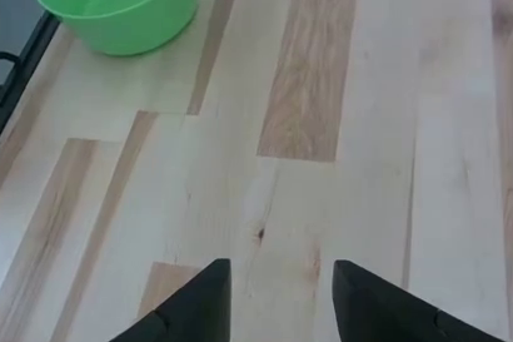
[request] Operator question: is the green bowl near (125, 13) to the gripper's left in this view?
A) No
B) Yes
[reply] B)
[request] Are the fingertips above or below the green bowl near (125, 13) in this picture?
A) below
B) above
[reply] A)
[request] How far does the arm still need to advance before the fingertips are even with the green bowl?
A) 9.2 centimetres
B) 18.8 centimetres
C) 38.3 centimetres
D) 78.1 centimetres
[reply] B)
